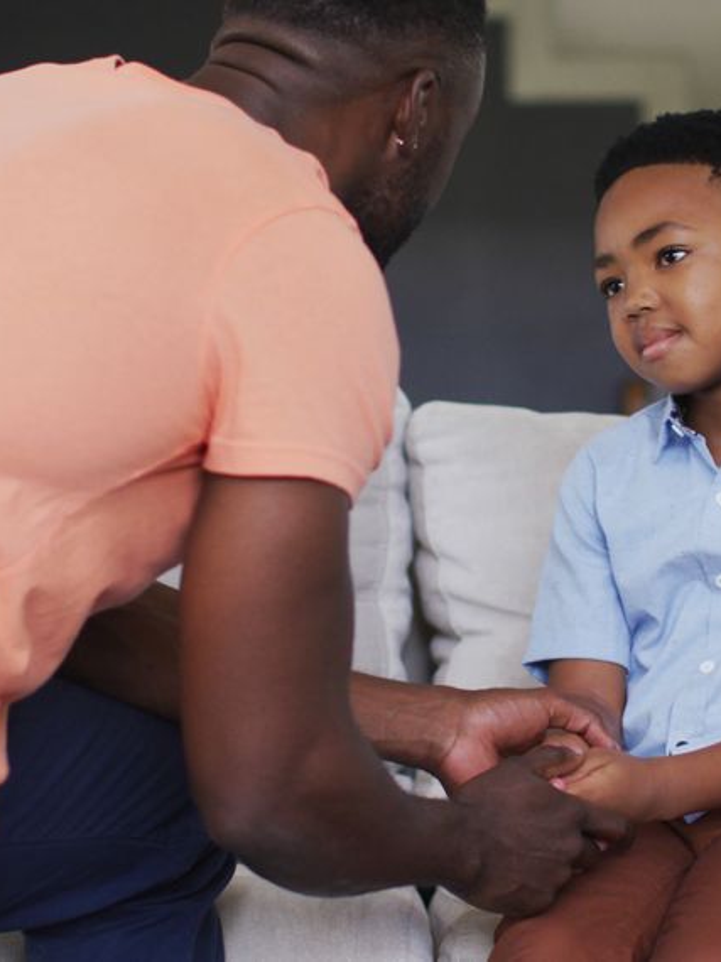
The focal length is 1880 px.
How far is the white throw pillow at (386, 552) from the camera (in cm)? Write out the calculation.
Endpoints: (396, 391), (395, 679)
Physical size ≈ 31.9 cm
Size in the image = √((396 − 395)² + (679 − 391)²) = 288 px
Distance from the camera = focal length × physical size ÷ size in the image = 1880 × 31.9 ÷ 288 = 208.2 cm
